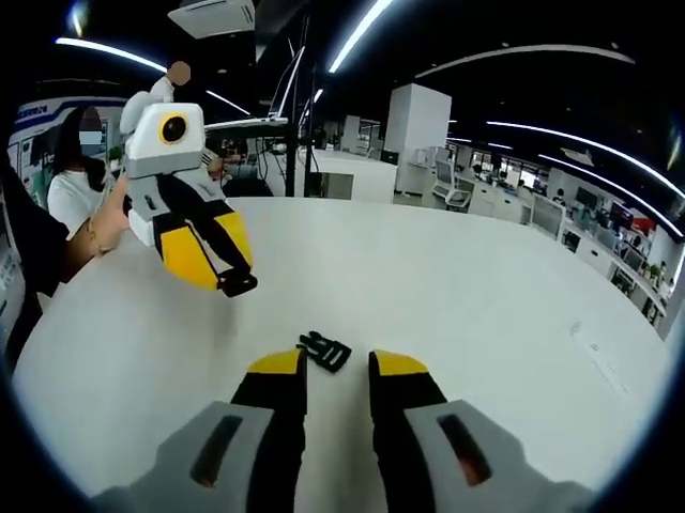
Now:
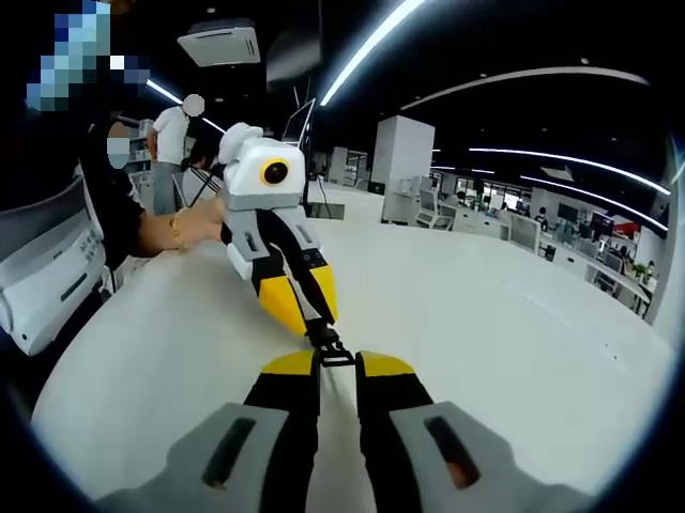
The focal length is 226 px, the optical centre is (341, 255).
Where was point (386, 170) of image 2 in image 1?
[400, 139]
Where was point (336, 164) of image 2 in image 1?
[348, 132]
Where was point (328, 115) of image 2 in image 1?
[337, 83]
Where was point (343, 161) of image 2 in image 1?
[355, 130]
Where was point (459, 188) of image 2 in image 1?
[475, 161]
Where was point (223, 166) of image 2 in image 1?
moved
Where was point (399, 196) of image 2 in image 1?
[414, 166]
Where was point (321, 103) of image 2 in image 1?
[330, 70]
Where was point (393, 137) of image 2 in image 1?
[407, 106]
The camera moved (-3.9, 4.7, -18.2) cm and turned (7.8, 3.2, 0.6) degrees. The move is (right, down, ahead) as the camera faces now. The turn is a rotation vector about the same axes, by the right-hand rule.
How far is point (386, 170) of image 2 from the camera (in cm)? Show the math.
Same point in image 1: (400, 139)
Lens distortion: too large to triangulate
Depth ~ 453.2 cm
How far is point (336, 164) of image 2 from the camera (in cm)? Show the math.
Same point in image 1: (348, 132)
Lens distortion: too large to triangulate
Depth ~ 556.9 cm
